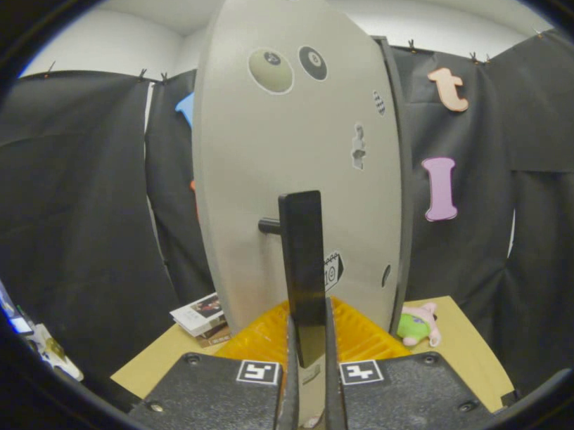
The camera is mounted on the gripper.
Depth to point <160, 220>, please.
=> 1174 millimetres.
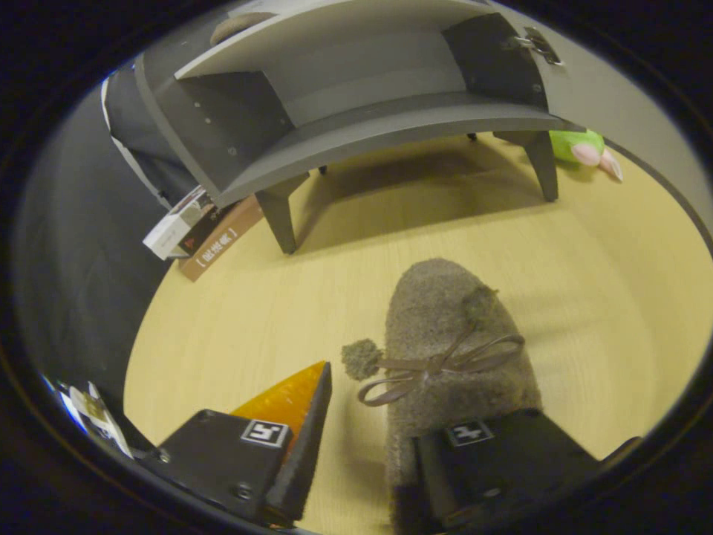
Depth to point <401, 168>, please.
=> 403 millimetres.
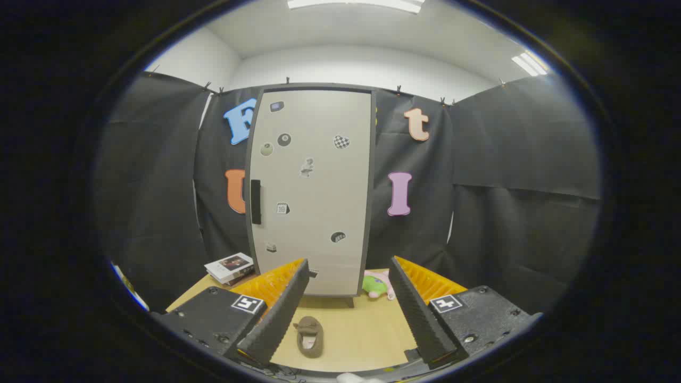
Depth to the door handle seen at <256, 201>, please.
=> 552 millimetres.
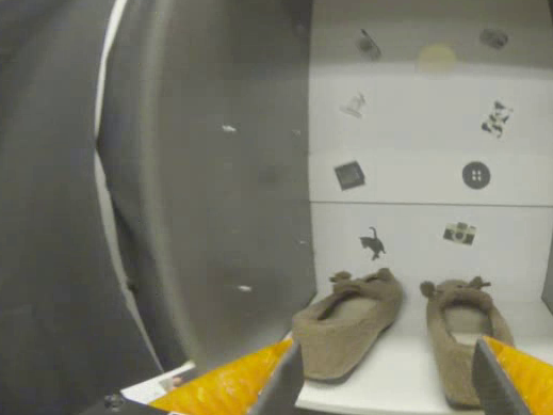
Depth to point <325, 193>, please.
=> 512 millimetres.
